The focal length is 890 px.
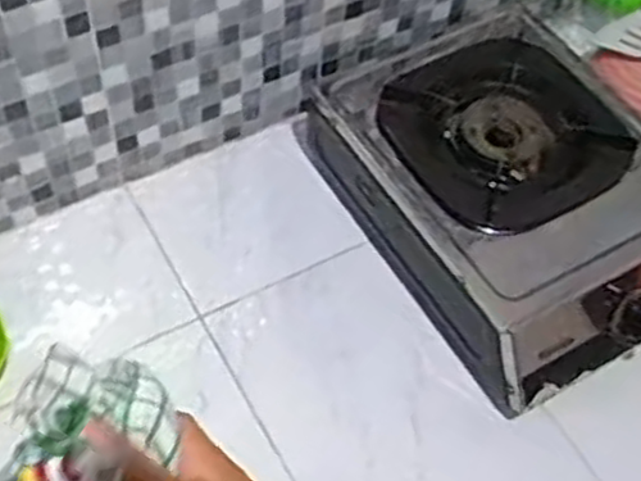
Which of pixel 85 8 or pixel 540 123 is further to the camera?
pixel 540 123

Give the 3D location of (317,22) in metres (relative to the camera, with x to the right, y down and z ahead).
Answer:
(-0.004, -0.227, 0.925)

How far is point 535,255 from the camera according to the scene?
2.642 ft

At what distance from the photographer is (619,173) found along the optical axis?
0.848m

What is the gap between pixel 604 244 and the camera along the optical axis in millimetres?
815

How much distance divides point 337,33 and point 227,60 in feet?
0.421

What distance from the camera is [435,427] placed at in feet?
2.687

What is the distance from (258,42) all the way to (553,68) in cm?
30.2

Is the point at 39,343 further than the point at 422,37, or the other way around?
the point at 422,37

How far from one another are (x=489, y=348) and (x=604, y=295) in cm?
11.2

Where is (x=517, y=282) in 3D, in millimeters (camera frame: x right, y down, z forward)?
(173, 37, 792)

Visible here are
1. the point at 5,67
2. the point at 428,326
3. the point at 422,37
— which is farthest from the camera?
the point at 422,37

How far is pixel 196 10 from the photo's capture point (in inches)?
32.84

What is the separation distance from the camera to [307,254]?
3.207ft

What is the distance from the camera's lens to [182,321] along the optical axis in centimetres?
88.8

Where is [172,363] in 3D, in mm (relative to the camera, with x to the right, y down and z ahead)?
(-145, 121, 859)

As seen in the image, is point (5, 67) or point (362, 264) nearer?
point (5, 67)

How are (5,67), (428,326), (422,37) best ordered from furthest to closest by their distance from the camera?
(422,37), (428,326), (5,67)

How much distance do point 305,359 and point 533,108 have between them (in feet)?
1.107

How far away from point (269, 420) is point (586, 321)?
296mm

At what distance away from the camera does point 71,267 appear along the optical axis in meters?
0.881

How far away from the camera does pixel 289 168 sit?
3.250ft

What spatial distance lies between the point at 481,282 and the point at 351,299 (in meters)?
0.149
